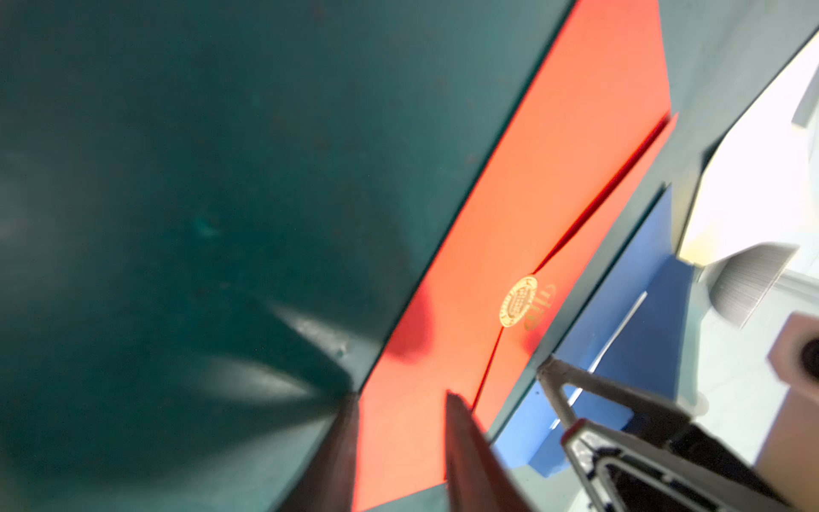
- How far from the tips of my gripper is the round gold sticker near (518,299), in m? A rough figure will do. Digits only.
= 0.07
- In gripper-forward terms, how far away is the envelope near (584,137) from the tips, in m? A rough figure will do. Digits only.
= 0.05
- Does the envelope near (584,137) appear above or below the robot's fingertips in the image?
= above
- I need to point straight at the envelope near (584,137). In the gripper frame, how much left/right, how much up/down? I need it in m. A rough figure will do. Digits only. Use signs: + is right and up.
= [0.07, 0.07]
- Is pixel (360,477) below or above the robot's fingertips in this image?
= below
